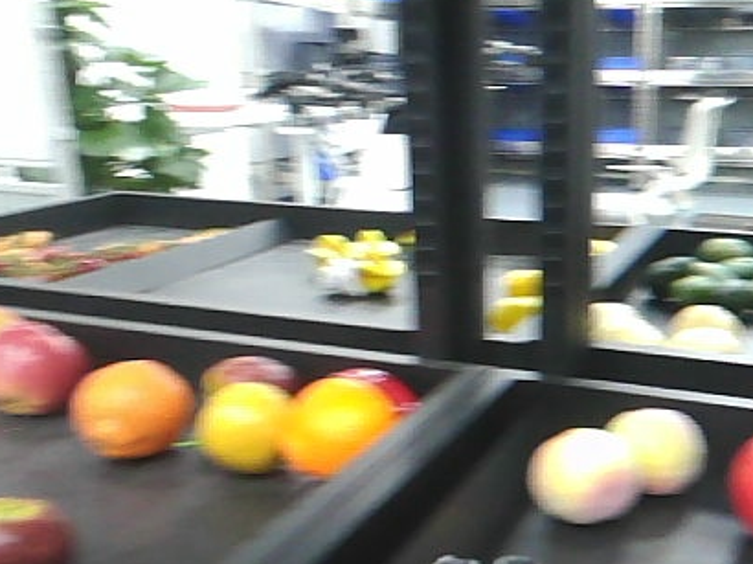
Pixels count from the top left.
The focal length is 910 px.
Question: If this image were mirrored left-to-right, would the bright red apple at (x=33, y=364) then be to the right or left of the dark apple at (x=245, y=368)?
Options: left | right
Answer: right

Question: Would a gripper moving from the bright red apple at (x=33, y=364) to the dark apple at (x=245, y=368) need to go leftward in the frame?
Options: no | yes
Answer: no

